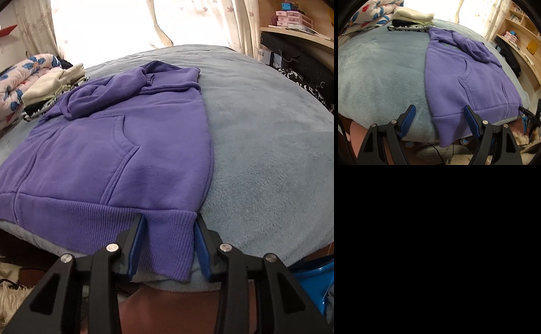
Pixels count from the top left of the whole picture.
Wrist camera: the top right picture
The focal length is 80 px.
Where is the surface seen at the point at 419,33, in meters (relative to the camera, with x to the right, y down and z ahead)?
(-0.111, -0.289, 0.353)

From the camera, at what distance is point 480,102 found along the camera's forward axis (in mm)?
129

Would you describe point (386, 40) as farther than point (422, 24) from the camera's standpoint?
No

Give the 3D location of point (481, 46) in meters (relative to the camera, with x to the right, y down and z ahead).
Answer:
(0.257, -0.243, 0.379)

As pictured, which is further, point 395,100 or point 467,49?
point 467,49

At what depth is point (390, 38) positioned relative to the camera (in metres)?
0.251

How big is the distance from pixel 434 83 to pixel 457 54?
0.180 metres

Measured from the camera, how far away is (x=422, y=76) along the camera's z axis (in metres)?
0.160

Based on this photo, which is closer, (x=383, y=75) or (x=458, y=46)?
(x=383, y=75)

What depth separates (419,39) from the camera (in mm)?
296

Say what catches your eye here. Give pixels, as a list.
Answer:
- floral quilt (369, 15)

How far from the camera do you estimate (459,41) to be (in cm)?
31.5

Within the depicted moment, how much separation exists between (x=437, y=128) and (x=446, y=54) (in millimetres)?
208

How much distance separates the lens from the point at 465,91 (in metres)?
0.136

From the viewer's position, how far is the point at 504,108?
0.141m

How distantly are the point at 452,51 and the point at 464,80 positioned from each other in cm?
16.5

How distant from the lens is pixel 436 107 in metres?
0.111

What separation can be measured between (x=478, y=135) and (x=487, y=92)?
119 mm
